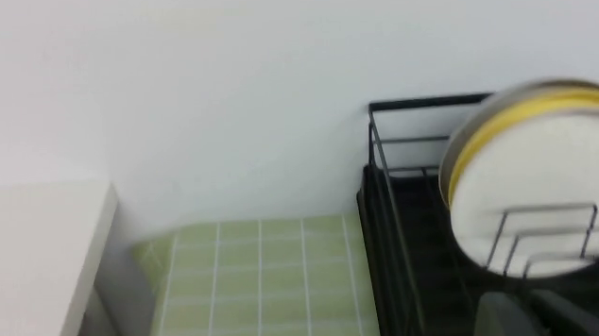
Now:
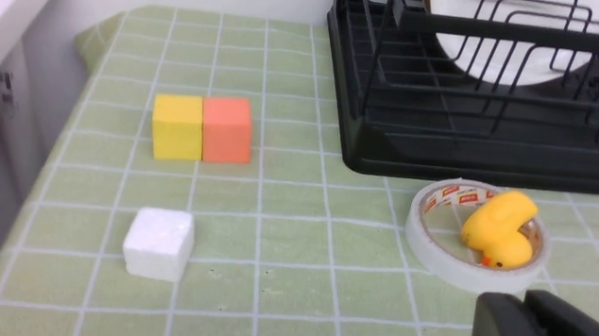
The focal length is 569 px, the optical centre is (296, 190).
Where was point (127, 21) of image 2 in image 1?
[176, 253]
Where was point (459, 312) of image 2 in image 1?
out of view
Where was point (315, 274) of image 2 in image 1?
out of view
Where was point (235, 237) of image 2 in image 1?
out of view
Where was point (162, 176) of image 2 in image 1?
out of view
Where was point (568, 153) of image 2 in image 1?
out of view
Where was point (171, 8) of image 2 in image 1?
[214, 221]
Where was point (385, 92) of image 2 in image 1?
[422, 322]
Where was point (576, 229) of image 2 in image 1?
out of view
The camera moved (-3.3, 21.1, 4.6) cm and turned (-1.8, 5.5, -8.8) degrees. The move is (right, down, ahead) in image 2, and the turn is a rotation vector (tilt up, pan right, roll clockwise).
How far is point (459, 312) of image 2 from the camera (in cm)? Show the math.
Same point in image 1: out of view, so can't triangulate
Estimated depth ≈ 36.3 cm
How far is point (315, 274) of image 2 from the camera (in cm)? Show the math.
Same point in image 1: out of view, so can't triangulate
Estimated depth ≈ 37.7 cm
